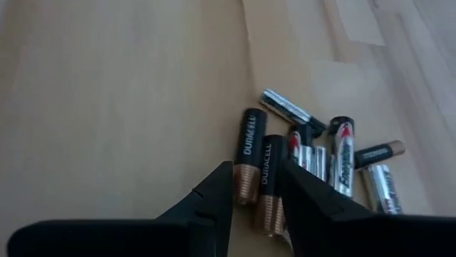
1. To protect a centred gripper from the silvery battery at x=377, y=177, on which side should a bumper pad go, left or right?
right
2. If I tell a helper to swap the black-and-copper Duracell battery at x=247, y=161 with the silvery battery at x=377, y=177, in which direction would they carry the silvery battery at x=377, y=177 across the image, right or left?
left
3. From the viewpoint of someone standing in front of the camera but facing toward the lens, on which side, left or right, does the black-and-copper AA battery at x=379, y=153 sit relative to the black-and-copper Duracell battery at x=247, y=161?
left
